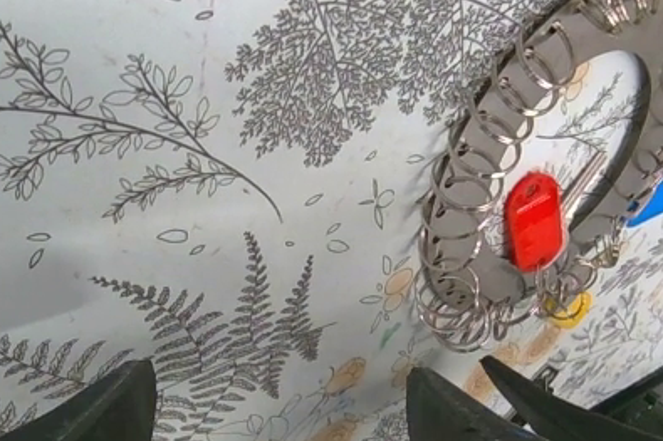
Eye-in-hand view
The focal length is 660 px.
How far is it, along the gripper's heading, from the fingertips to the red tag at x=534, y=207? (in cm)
roughly 10.6 centimeters
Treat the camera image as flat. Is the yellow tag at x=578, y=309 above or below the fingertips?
above
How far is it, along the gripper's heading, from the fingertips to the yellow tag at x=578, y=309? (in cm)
roughly 13.9 centimeters
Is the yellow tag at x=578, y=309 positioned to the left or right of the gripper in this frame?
right
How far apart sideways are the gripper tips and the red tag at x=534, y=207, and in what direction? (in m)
right: 0.096 meters
